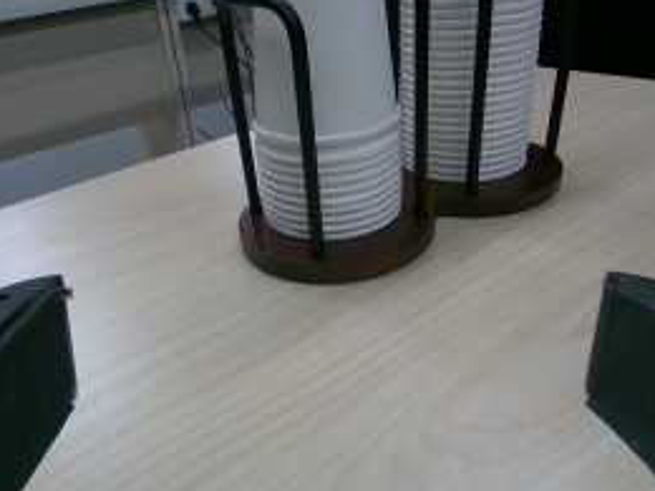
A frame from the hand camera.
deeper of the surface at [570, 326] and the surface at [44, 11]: The surface at [44, 11].
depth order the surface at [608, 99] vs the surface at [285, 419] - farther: The surface at [608, 99].
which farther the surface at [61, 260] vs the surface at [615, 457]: The surface at [61, 260].
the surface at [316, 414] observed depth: 19.2 cm.
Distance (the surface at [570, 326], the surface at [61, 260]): 26.0 cm.
